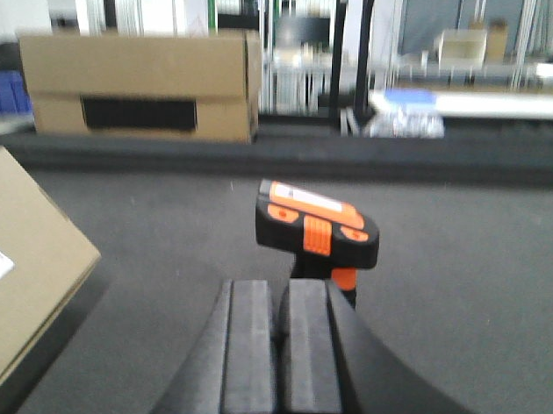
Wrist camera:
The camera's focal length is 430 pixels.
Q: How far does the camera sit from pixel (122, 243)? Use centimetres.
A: Close to 64.4 cm.
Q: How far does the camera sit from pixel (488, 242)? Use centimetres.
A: Close to 66.3 cm.
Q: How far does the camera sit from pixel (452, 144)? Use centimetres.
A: Close to 93.3 cm.
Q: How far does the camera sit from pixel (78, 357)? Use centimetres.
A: Close to 42.7 cm.
